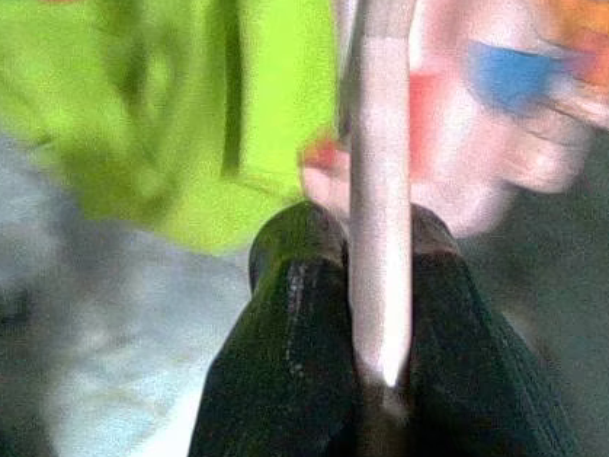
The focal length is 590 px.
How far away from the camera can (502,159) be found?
1.447ft

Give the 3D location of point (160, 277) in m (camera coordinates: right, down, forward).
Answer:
(-0.201, 0.067, 0.831)

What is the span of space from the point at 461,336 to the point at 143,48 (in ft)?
1.24

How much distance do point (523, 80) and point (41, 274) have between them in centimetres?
69.6

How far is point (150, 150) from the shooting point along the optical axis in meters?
0.46

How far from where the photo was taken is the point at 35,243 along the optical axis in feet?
2.76

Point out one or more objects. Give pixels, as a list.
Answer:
- thin pale-pink hanger (385, 66)

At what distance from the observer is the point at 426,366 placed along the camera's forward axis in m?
0.06

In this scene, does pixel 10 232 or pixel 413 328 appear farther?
pixel 10 232

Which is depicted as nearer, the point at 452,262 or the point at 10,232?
the point at 452,262

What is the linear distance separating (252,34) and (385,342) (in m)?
0.31

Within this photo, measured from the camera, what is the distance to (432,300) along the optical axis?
0.07 m

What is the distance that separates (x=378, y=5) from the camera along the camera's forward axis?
73 mm

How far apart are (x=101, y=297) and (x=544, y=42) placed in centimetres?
66.2

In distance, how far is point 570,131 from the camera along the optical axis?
1.306 feet

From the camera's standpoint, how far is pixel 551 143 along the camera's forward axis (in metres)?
0.41

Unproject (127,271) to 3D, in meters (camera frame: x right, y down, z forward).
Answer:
(-0.249, 0.059, 0.833)

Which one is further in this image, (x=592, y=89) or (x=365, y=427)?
(x=592, y=89)
